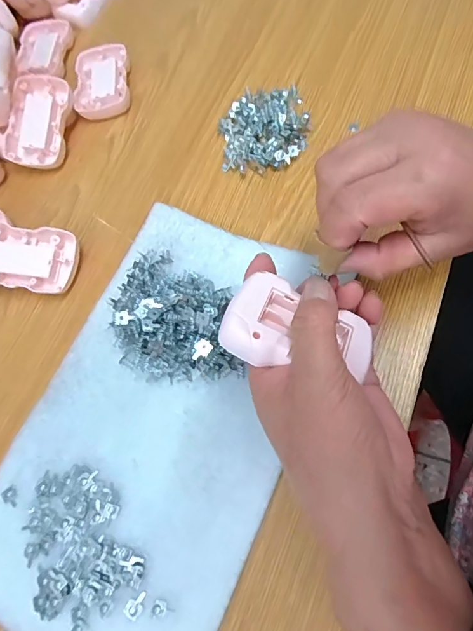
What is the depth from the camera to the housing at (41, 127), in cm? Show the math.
Edge pixels: (47, 75), (30, 167)
Physical size across the view ~ 9.3 cm
Size in pixels = sqrt((47 - 30)**2 + (167 - 75)**2) = 94 px
Focal length ~ 400 px
Distance = focal length * physical size / size in pixels = 400 * 9.3 / 94 = 39.6 cm
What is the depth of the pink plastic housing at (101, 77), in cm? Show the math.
Edge pixels: (101, 45), (101, 120)
Physical size across the view ~ 7.9 cm
Size in pixels = 120 - 45 = 75 px
Distance = focal length * physical size / size in pixels = 400 * 7.9 / 75 = 42.1 cm
